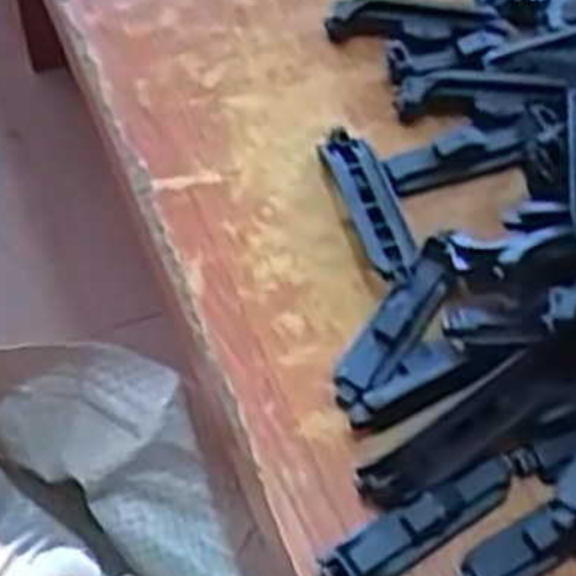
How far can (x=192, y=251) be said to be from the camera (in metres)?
0.38

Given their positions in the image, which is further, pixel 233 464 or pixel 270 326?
pixel 233 464

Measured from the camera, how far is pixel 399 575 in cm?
31.9

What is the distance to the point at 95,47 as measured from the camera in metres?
0.42

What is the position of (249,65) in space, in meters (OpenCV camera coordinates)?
(-0.016, -0.092, 0.422)

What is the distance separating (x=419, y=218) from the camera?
0.39 metres

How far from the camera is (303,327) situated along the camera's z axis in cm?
36.5

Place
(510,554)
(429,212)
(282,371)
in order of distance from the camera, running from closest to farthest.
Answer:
(510,554) < (282,371) < (429,212)

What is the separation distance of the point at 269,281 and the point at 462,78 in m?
0.12

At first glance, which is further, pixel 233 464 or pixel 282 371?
pixel 233 464

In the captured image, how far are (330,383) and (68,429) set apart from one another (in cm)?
15.1

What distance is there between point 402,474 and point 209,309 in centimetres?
9.4

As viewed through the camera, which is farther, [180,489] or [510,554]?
[180,489]

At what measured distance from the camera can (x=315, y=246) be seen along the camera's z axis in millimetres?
382

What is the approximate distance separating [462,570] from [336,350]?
8.7 cm

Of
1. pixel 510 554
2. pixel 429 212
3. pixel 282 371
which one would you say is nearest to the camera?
pixel 510 554

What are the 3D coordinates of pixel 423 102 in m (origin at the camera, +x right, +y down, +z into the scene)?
(0.055, -0.075, 0.409)

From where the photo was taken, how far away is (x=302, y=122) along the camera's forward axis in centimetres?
41.4

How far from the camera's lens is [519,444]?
0.34 metres

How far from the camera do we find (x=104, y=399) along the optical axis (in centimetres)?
43.1

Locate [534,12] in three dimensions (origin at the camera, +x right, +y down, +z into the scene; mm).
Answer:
(106, -118, 434)

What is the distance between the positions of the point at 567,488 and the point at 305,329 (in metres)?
0.11

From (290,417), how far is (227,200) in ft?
0.31
